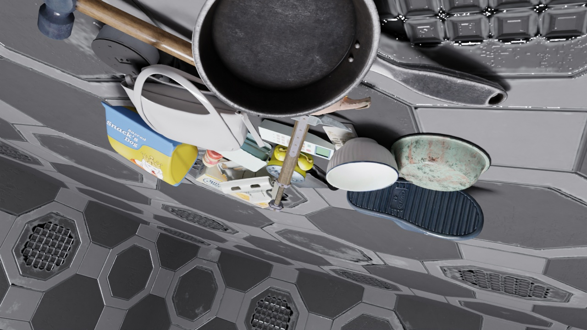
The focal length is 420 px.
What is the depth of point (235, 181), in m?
1.069
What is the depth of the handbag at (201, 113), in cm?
64.0
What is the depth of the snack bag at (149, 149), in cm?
85.6
